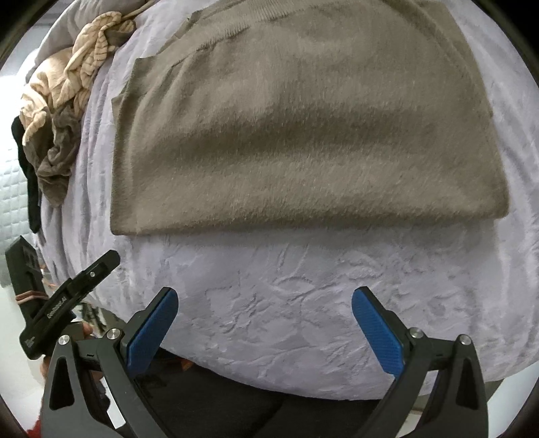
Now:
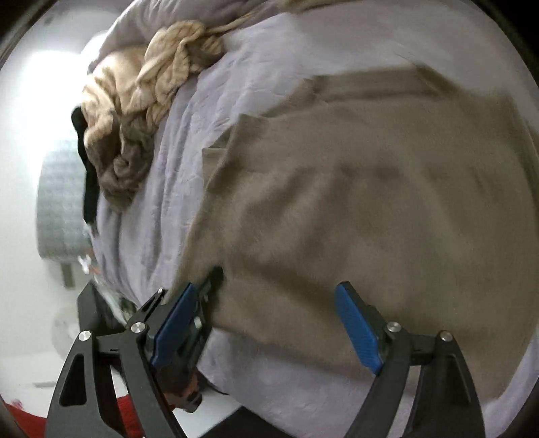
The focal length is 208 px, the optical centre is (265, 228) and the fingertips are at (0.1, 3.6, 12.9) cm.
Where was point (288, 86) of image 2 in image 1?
[176, 28]
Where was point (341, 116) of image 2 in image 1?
[205, 24]
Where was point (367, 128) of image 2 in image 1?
[223, 22]
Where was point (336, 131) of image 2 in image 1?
[201, 34]
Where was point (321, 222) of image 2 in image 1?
[186, 85]
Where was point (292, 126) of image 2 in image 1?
[173, 48]
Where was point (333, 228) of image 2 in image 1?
[198, 84]
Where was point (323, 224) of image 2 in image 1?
[189, 84]
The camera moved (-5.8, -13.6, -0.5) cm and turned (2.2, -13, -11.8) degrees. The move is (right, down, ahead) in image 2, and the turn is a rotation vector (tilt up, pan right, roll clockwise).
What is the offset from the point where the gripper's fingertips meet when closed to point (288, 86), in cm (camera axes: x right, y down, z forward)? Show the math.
Same point in image 1: (176, 28)
Lens distortion: too large to triangulate
Estimated depth ≈ 21.5 cm
Right of the camera ≈ 2.9 cm
Down from the camera ≈ -17.9 cm
Offset = (right, down, depth) − fingertips = (2.9, -17.9, 21.5) − (0.1, 3.6, 12.9) = (2.8, -21.5, 8.6) cm
Between the fingers? no
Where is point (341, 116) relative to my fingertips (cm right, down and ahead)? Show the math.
Same point in image 1: (205, 24)
Lens distortion: too large to triangulate
Estimated depth ≈ 17.4 cm
Right of the camera ≈ 7.5 cm
Down from the camera ≈ -11.1 cm
Offset = (right, down, depth) − fingertips = (7.5, -11.1, 17.4) − (0.1, 3.6, 12.9) = (7.4, -14.7, 4.5) cm
Between the fingers? no
